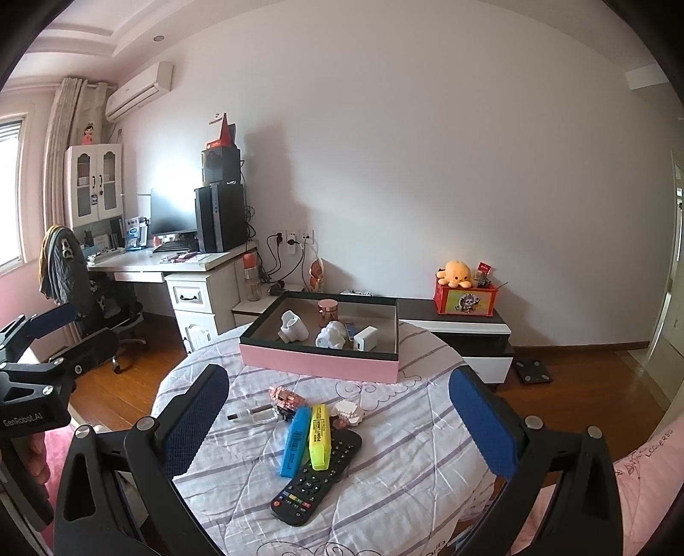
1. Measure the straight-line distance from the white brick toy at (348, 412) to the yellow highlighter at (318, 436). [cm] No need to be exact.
6 cm
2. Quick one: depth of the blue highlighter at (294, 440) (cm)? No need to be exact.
28 cm
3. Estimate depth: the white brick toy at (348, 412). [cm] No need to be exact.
33 cm
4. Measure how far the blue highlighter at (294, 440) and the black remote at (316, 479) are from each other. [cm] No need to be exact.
6 cm
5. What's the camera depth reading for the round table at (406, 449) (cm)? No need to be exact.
28 cm
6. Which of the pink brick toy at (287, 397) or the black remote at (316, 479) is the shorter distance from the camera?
the black remote
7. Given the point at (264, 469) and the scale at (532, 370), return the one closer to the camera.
the point at (264, 469)
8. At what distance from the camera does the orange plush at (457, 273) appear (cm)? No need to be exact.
124 cm
